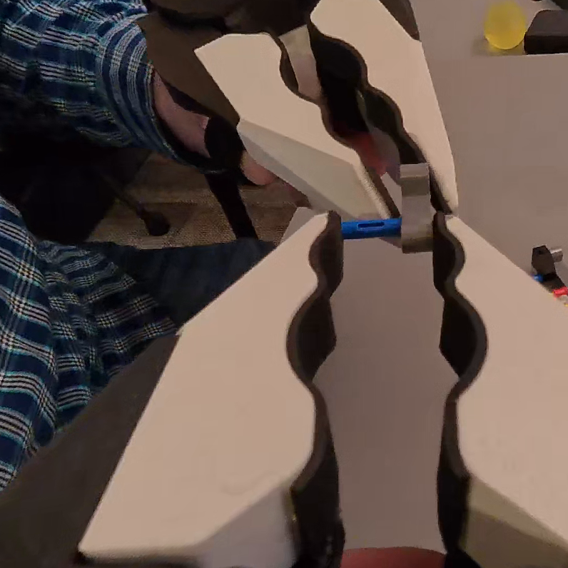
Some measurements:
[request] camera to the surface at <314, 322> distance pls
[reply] 10.2 centimeters
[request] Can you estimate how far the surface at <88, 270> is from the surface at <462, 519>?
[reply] 39.8 centimeters
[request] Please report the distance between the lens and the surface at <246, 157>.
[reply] 21.2 centimeters
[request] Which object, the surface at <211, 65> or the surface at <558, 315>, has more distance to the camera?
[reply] the surface at <211, 65>
